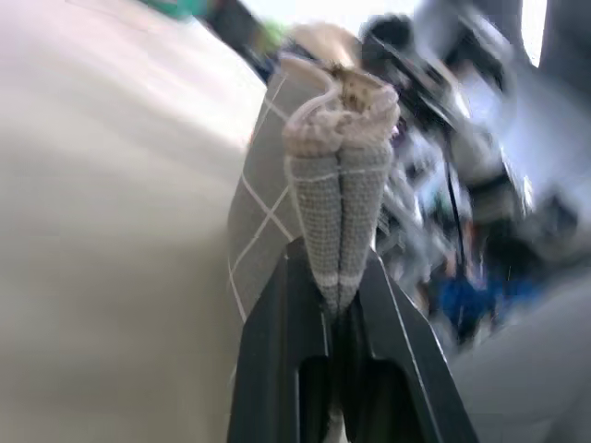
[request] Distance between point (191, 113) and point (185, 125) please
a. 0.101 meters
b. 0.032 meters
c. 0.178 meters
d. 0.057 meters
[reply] b
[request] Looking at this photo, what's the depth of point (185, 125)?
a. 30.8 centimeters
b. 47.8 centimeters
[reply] a
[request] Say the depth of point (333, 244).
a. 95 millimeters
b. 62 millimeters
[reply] b
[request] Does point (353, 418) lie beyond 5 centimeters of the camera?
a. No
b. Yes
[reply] b
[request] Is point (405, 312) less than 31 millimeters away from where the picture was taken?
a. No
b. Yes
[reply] a
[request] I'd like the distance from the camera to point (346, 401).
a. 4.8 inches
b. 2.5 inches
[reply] b
